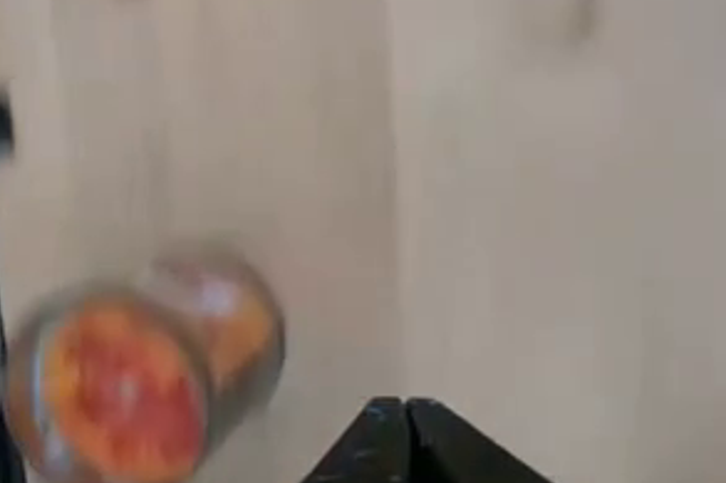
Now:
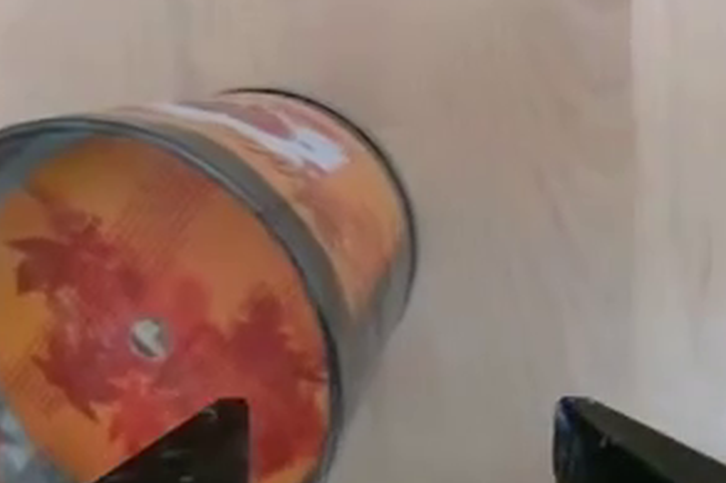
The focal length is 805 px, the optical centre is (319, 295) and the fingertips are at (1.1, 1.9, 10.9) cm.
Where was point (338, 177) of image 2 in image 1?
[224, 313]
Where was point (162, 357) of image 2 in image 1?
[131, 402]
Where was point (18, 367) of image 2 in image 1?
[62, 403]
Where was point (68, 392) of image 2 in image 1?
[86, 416]
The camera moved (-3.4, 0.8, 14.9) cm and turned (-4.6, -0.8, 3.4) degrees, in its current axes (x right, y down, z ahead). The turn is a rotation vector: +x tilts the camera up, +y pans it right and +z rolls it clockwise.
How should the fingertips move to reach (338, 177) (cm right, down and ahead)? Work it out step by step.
In image 1: (224, 313)
Lens distortion: small
Corrected for the turn = (224, 313) rotated by (4.6, 0.8, -3.4) degrees = (235, 254)
Disparity in x = 235 − 338 = -103 px
Pixels from centre = 235 − 319 = -84 px
Depth = (focal length × move right − pixels from centre × move ahead) / disparity = (805 × (-3.4) − (-84) × 14.9) / (-103) = (-2737 − (-1251.6)) / (-103) = -1485.4 / (-103) = 14.4 cm
Right of the camera = (x − centre x) × depth / focal length = (338 − 319) × 14.4 / 805 = 0.3 cm
Down from the camera = (y − centre y) × depth / focal length = (177 − 295) × 14.4 / 805 = -2.1 cm
Offset = (right, down, depth) − fingertips = (0.3, -2.1, 14.4) − (1.1, 1.9, 10.9) = (-0.8, -4.0, 3.5) cm
Between the fingers? no
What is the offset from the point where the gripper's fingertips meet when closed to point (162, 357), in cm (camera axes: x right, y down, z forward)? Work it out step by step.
In image 1: (131, 402)
Lens distortion: small, but the shift is too small to rely on once the turn is undone
Depth by eye ≈ 13.6 cm
Right of the camera = (x − centre x) × depth / focal length = (162 − 319) × 13.6 / 805 = -2.7 cm
Down from the camera = (y − centre y) × depth / focal length = (357 − 295) × 13.6 / 805 = 1.0 cm
Offset = (right, down, depth) − fingertips = (-2.7, 1.0, 13.6) − (1.1, 1.9, 10.9) = (-3.8, -0.9, 2.7) cm
Between the fingers? no
